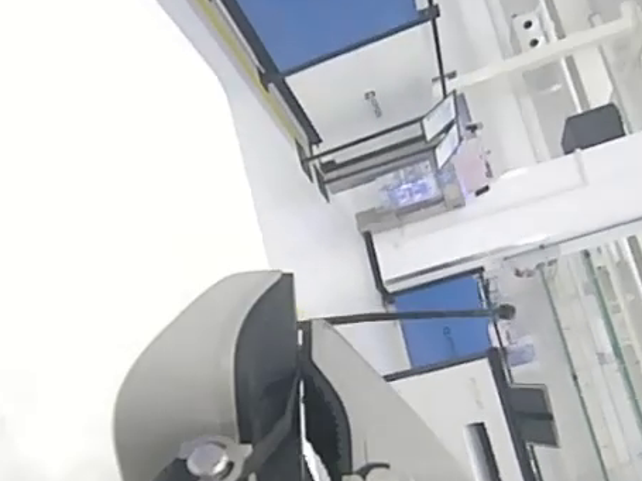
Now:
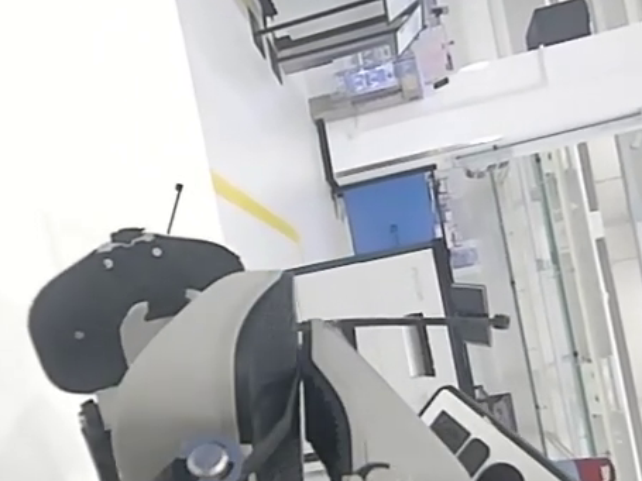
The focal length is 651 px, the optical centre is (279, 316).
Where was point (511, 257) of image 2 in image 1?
[570, 352]
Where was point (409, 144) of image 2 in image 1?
[456, 249]
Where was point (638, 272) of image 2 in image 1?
out of view
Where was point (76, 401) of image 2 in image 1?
out of view
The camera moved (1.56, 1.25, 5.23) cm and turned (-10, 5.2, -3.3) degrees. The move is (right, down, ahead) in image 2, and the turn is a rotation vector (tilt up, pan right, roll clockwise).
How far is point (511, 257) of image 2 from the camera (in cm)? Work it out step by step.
Same point in image 1: (570, 352)
Lens distortion: small
With the camera's turn undone = (570, 352) rotated by (10, -5.2, 3.3) degrees = (503, 253)
Parallax in x = 503 - 511 = -8 px, too small to triangulate
Depth ≈ 425.0 cm
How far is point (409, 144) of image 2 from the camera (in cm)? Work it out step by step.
Same point in image 1: (456, 249)
Lens distortion: small
With the camera's turn undone = (456, 249) rotated by (10, -5.2, 3.3) degrees = (405, 142)
Parallax in x = 405 - 409 = -4 px, too small to triangulate
Depth ≈ 332.3 cm
